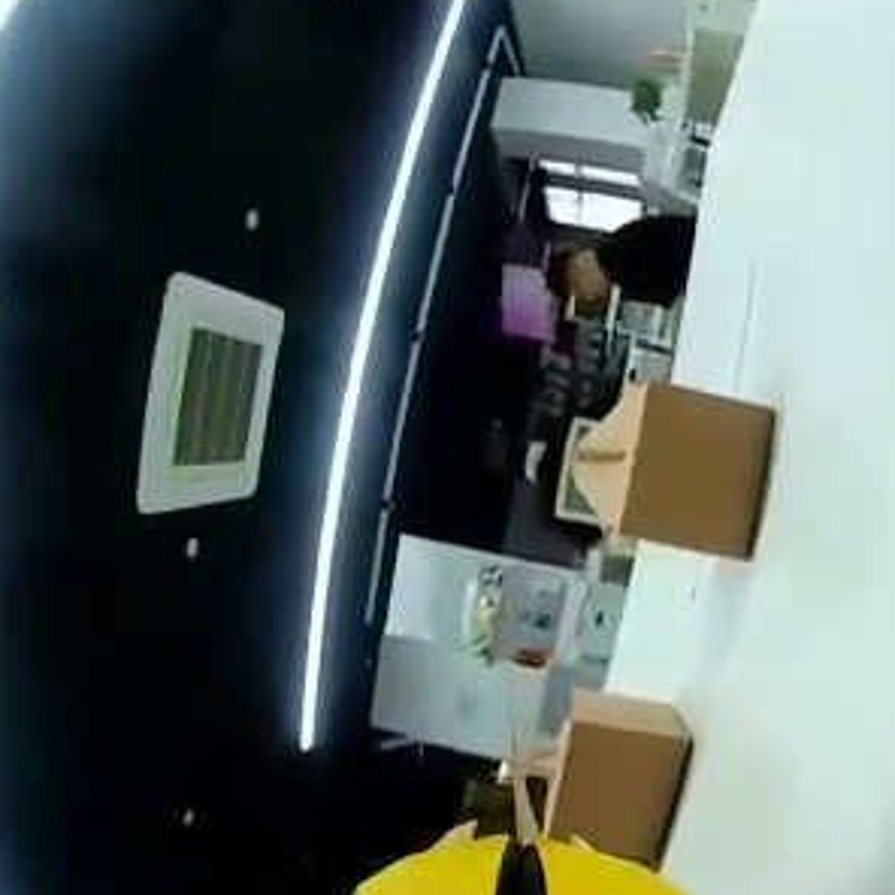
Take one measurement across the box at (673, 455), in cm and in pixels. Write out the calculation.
Actual size ≈ 9.3 cm
Edge pixels: (656, 539), (688, 389)
Size in the image = √((688 - 656)² + (539 - 389)²) = 153 px
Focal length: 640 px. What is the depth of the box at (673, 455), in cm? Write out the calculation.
Distance = focal length · actual size / size in the image = 640 · 9.3 / 153 = 38.9 cm
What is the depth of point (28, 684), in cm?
172.3
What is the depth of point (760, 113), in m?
0.519
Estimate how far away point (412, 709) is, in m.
5.596
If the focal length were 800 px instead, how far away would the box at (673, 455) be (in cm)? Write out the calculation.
Distance = focal length · actual size / size in the image = 800 · 9.3 / 153 = 48.6 cm
